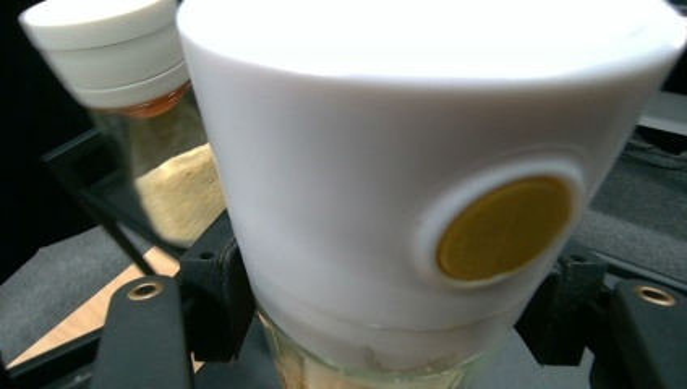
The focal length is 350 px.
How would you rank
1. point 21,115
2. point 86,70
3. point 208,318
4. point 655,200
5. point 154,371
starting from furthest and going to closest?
point 655,200 → point 21,115 → point 86,70 → point 208,318 → point 154,371

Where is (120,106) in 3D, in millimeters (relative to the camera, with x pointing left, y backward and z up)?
(92, -145, 37)

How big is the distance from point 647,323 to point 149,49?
6.77 inches

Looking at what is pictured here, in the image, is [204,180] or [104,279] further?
[104,279]

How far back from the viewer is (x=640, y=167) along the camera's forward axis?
1.619m

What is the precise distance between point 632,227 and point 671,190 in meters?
0.354

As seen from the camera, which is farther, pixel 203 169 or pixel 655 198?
pixel 655 198

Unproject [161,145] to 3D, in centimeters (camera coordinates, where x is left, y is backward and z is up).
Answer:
(8.4, -16.3, 2.3)

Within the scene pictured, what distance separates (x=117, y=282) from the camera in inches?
21.30

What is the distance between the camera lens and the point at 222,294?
7.3 cm

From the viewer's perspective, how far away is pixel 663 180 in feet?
5.080

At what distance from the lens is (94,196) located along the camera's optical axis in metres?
0.245

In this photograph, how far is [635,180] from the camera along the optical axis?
5.094ft

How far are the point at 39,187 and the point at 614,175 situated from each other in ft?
7.264

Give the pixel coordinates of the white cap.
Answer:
(420,162)

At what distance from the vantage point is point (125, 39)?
0.135 meters

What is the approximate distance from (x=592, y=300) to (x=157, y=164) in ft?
0.569

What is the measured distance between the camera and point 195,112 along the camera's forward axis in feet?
0.547

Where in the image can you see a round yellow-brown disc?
(504, 227)
